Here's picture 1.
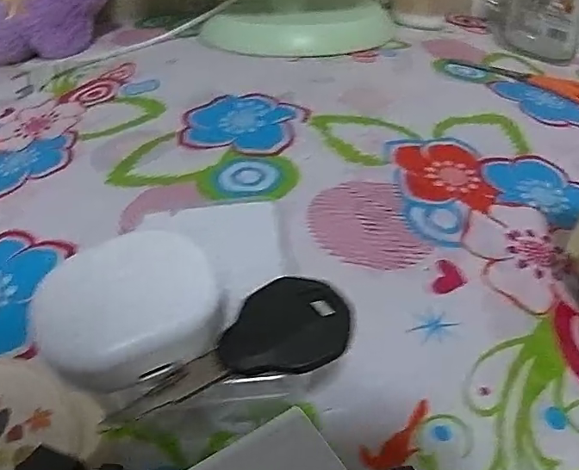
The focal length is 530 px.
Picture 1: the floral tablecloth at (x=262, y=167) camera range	270 mm
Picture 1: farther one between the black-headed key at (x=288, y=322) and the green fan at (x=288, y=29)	the green fan
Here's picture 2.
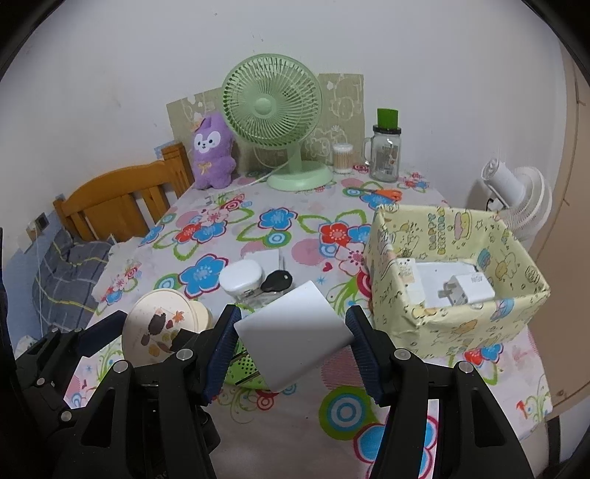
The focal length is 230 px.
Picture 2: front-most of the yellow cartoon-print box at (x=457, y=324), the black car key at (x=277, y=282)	the yellow cartoon-print box
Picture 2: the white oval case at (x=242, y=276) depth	262 mm
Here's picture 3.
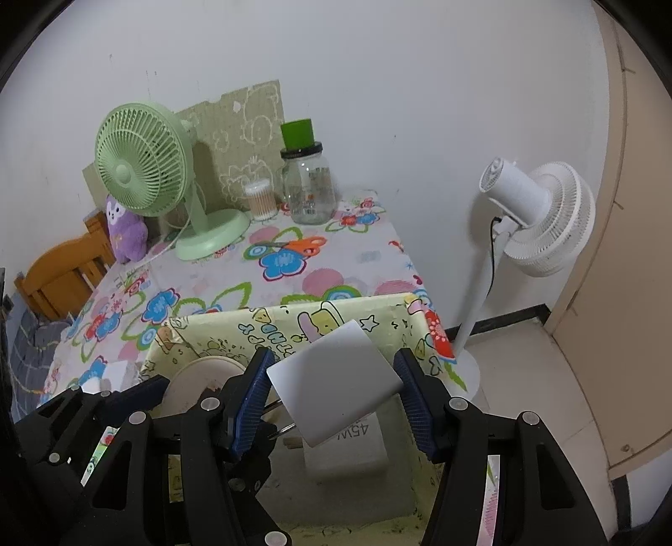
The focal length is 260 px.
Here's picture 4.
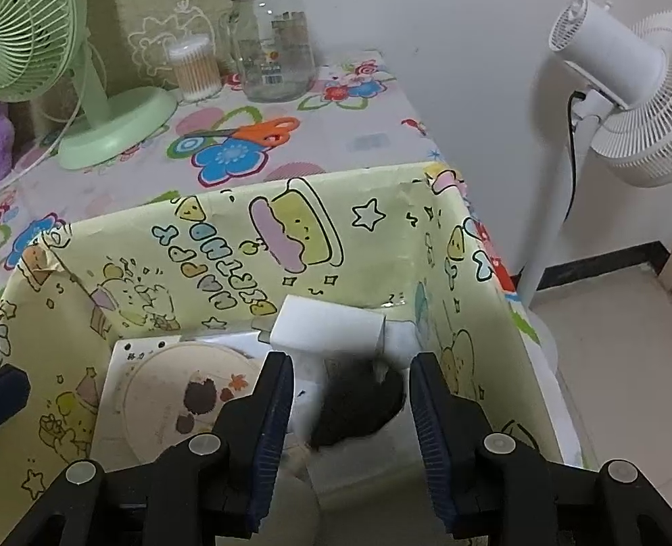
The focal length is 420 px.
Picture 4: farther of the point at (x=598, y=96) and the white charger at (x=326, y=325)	the point at (x=598, y=96)
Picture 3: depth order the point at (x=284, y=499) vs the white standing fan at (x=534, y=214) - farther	the white standing fan at (x=534, y=214)
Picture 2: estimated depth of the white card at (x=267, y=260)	306 mm
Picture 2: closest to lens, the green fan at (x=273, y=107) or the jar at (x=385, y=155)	the green fan
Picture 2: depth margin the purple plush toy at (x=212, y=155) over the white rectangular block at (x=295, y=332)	448 mm
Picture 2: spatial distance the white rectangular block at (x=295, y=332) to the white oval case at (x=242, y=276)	174 mm
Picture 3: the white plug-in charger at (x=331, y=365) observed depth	102 mm
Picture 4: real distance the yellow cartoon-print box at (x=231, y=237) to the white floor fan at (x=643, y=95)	551 mm
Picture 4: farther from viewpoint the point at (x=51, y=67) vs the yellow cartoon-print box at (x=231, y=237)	the point at (x=51, y=67)
